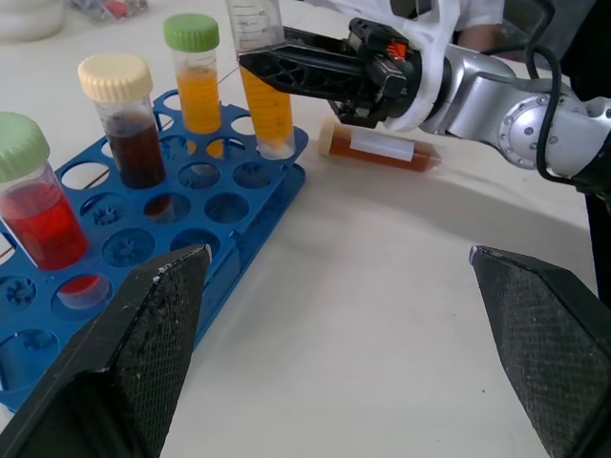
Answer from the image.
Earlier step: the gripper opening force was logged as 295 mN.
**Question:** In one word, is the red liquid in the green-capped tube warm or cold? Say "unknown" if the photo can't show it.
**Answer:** Unknown

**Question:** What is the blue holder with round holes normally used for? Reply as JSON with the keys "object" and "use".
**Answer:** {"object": "blue rack", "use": "holding tubes upright"}

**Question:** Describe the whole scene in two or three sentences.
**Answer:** A blue rack with round holes stands on a white table and holds several tubes of coloured liquid. A robot arm with a black gripper reaches in from the upper right and is at a tube of orange-yellow liquid, while another tube lies on its side on the table. Dark gripper fingers show at the lower left and right edges of the view.

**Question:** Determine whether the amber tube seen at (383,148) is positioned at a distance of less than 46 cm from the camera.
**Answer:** Yep

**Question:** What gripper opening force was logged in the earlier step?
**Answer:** The logged gripper opening force was 295 mN.

